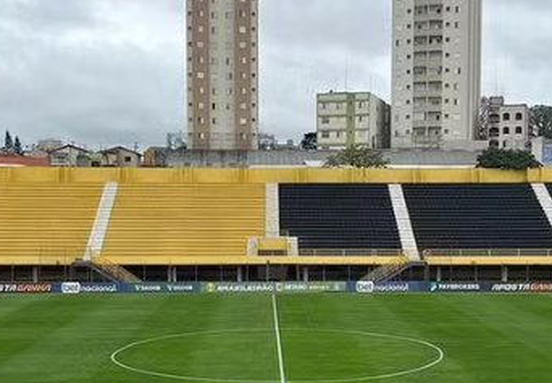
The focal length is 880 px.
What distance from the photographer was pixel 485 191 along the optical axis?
2546 inches

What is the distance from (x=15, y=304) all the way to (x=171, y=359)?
17.9m

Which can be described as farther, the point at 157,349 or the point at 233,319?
the point at 233,319

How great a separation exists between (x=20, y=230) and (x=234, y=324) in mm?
26576

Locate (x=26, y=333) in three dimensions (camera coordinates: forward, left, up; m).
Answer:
(33.23, 9.39, -5.36)

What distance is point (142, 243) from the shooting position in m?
55.8

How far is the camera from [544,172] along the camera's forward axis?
2644 inches

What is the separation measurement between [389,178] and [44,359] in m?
42.9

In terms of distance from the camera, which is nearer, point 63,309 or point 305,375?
point 305,375

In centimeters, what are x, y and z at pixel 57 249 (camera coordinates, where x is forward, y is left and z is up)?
(5473, 1350, -362)

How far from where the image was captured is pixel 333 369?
2587 centimetres

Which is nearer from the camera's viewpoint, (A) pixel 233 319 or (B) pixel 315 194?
(A) pixel 233 319

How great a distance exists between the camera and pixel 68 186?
2550 inches

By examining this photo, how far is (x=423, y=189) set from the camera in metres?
65.4

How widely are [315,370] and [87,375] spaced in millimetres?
6553

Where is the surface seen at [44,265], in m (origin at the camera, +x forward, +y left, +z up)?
(52.85, 13.81, -4.46)

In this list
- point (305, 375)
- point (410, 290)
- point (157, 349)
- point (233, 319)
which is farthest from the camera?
point (410, 290)

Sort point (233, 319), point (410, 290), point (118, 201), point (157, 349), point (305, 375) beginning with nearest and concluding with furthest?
point (305, 375)
point (157, 349)
point (233, 319)
point (410, 290)
point (118, 201)

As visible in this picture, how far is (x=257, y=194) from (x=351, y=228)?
8558 mm

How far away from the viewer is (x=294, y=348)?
97.3ft

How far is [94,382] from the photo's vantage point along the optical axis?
24252 millimetres

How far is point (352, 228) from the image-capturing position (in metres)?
58.7

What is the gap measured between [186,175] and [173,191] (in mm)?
2343
